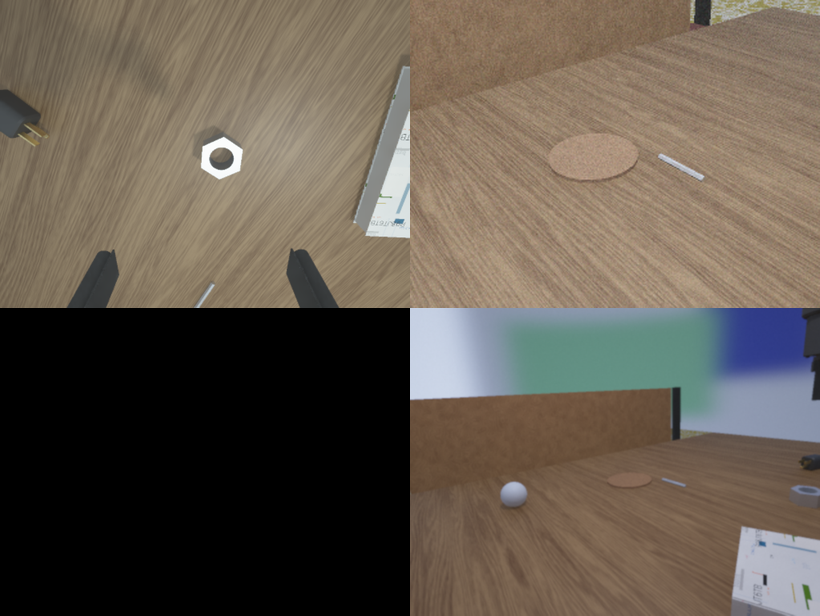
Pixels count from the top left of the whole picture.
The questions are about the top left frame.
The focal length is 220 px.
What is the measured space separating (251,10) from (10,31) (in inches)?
8.54

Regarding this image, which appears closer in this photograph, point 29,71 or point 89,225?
point 29,71

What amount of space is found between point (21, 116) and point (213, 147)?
0.178 m

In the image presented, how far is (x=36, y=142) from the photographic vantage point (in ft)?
0.722

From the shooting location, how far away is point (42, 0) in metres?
0.193

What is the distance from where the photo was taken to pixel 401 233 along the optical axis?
0.240 m

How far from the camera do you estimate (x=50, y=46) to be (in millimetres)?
206

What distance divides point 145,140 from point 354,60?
0.702 ft

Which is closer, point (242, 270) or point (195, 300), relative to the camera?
point (242, 270)

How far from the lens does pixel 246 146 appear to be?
0.235m

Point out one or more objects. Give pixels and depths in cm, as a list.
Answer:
- nut [222, 166]: 23.1 cm
- charger [18, 118]: 20.3 cm

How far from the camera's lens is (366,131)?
0.225m

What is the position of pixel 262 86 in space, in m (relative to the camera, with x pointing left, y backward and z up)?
(-0.055, -0.213, 0.064)

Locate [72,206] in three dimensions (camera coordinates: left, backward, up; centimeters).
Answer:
(15.9, -26.7, -6.3)

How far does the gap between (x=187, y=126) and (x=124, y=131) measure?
66 millimetres

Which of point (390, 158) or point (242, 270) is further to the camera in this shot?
point (242, 270)

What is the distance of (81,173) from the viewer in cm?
25.1

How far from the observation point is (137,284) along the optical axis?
309mm
